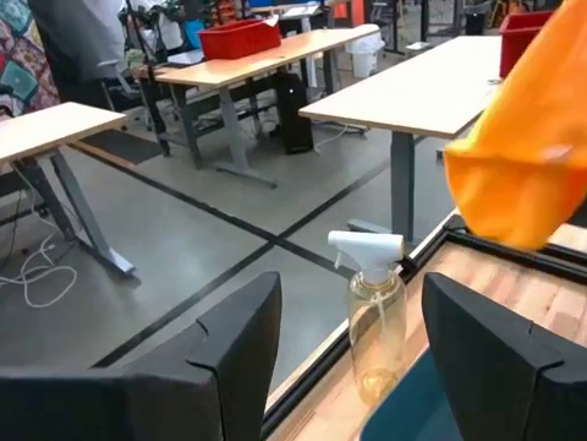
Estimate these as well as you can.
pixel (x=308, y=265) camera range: 2.29 m
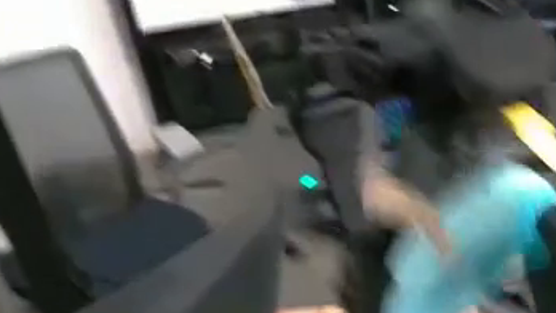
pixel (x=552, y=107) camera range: 1.04 m
